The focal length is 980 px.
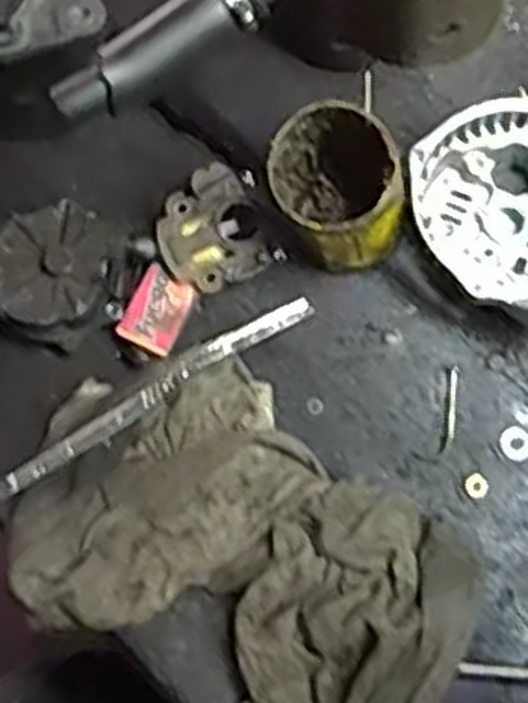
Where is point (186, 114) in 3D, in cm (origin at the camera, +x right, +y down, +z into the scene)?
(-5.5, -17.0, 69.4)

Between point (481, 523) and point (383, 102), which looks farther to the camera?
point (383, 102)

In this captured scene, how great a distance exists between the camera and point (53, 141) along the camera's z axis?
0.702m

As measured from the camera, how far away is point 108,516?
0.622 metres

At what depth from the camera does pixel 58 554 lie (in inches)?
24.06

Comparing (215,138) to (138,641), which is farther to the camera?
(215,138)

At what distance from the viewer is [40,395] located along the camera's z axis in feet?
2.179

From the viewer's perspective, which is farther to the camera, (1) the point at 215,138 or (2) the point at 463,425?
(1) the point at 215,138

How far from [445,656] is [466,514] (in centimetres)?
8.9

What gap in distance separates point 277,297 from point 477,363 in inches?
5.45

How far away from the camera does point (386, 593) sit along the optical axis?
56.9 centimetres

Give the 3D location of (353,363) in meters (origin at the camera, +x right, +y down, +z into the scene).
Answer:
(0.058, 0.008, 0.640)

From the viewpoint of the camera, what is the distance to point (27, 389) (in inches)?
26.22

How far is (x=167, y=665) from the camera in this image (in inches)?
24.43

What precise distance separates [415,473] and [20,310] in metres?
0.268

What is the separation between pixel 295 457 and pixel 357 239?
142 millimetres

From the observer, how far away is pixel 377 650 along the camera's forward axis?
553 millimetres

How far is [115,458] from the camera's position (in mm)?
639

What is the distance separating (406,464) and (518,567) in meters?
0.091

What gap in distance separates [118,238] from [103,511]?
0.568ft

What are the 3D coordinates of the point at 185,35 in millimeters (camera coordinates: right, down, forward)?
(-35, -142, 433)
